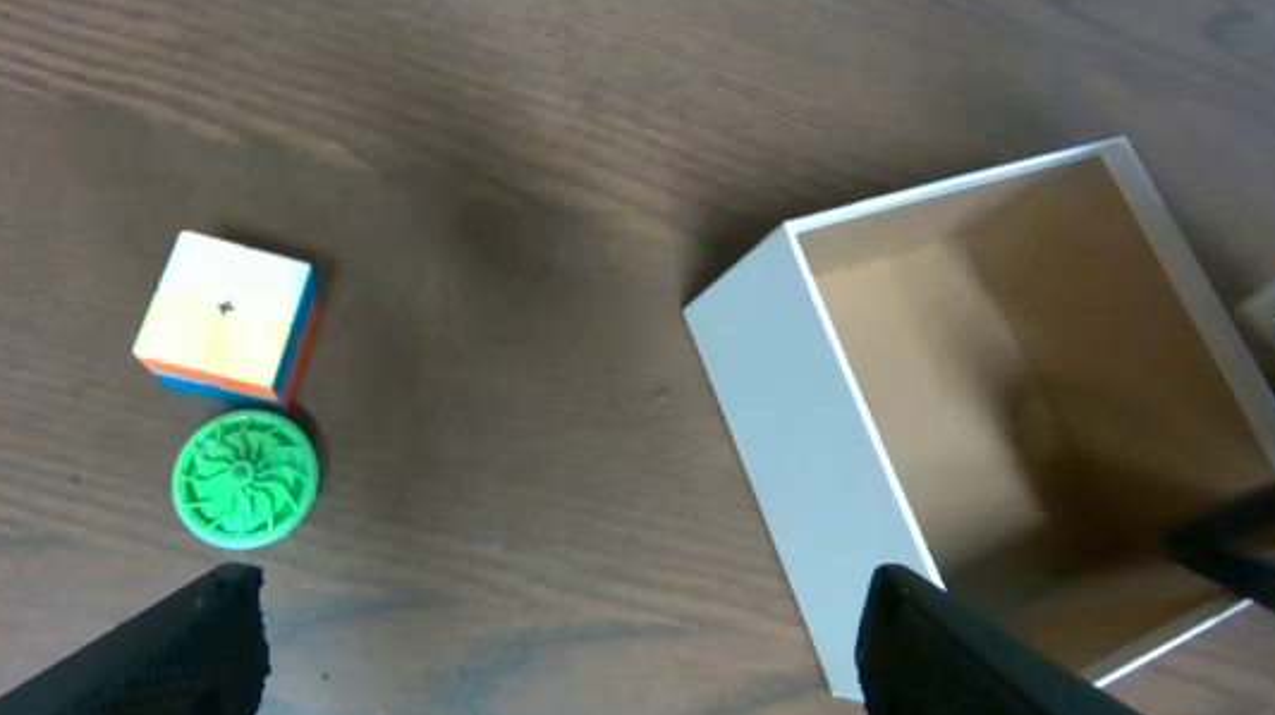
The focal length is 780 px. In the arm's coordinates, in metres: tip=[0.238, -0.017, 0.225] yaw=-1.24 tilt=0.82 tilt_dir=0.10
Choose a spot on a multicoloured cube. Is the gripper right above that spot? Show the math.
Multicoloured cube: pixel (223, 312)
Going straight down, the gripper lands at: (406, 601)
Error right in the image ≈ -0.076 m
Error up in the image ≈ 0.099 m
Image right, in the arm's axes = (cos(yaw), sin(yaw)) = (cos(-1.24), sin(-1.24)) = (0.325, -0.946)
Image up, in the arm's axes = (-sin(yaw), cos(yaw)) = (0.946, 0.325)
Move = error right × image right + error up × image up = -0.076 × (0.325, -0.946) + 0.099 × (0.946, 0.325) = (0.069, 0.104) m
Target = tip + move = (0.238, -0.017) + (0.069, 0.104) = (0.307, 0.087) m
Distance to move = √(0.069² + 0.104²) = 0.125 m
Lined up (within 0.02 m)? 0.125 ≥ 0.02, so no
